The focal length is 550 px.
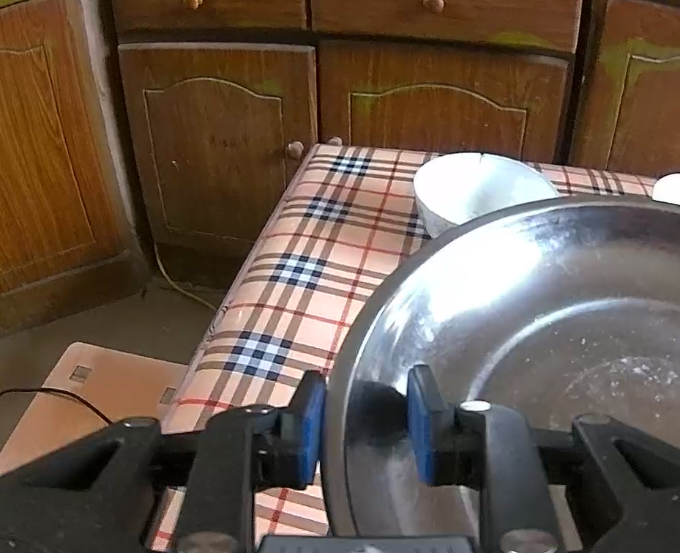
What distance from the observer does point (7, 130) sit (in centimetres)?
82.7

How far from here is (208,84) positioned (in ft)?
2.792

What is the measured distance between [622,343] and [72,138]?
0.981 m

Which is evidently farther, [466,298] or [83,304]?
[83,304]

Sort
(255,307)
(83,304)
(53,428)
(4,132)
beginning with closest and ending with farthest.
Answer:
1. (255,307)
2. (53,428)
3. (4,132)
4. (83,304)

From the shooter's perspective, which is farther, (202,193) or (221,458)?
(202,193)

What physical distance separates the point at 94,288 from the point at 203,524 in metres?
1.157

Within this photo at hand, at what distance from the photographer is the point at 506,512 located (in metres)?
0.067

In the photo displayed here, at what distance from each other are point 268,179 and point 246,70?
19.7cm

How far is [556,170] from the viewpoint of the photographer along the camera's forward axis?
24.63 inches

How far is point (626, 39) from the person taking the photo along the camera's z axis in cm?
62.9

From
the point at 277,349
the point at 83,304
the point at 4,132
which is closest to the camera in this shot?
the point at 277,349

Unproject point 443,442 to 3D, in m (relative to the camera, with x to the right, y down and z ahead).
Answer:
(0.020, 0.033, 0.103)

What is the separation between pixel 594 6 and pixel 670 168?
10.91 inches

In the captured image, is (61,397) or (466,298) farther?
(61,397)

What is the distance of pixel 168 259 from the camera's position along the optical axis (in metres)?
1.138

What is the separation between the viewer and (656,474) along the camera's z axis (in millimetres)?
75

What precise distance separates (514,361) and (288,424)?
0.104 m

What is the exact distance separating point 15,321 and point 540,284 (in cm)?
116.5

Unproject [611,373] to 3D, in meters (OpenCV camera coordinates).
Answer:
(0.097, 0.035, 0.177)

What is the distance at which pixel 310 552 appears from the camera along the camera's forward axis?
61 millimetres

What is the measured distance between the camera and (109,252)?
1077mm

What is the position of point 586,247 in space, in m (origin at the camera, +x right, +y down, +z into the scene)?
(0.099, -0.011, 0.204)
